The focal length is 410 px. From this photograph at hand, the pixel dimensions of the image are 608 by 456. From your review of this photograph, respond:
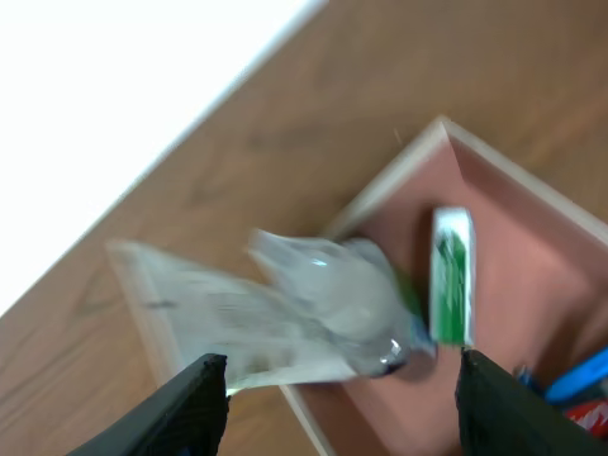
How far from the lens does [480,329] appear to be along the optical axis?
0.290m

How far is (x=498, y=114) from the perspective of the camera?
1.127 ft

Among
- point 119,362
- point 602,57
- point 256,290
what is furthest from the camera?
point 119,362

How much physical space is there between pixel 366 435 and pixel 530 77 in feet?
1.053

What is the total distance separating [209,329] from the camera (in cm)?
17.3

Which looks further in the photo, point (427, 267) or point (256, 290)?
point (427, 267)

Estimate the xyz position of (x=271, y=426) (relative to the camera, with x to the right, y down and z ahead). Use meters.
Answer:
(-0.026, 0.165, 0.344)

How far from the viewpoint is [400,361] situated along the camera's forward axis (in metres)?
0.226

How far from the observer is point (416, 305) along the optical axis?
0.260 metres

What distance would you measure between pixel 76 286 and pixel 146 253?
1.355 ft

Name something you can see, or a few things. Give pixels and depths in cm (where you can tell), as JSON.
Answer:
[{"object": "clear plastic packet", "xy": [303, 304]}, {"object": "green-and-white tube", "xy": [454, 291], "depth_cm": 25.2}]

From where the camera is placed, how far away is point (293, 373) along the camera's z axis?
0.207 meters

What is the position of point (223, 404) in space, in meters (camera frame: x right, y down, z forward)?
(-0.018, 0.040, 0.093)

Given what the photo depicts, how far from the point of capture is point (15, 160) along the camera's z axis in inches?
17.76

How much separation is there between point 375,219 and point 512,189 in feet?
0.310

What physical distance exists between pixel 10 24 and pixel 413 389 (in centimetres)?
45.1

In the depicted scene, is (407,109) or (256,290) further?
(407,109)

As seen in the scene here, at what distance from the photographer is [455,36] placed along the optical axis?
1.291ft
